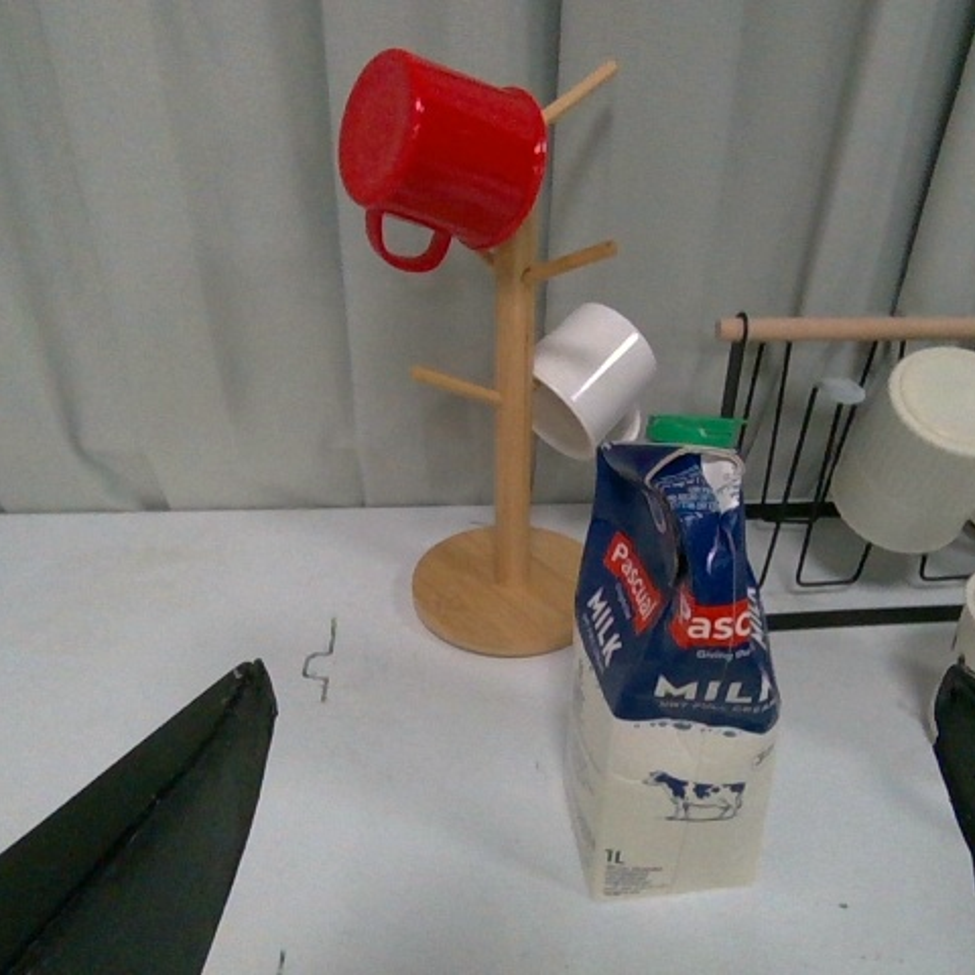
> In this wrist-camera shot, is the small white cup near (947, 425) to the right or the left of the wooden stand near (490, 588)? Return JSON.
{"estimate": "right"}
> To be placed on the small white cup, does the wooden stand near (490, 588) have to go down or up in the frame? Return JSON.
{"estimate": "up"}
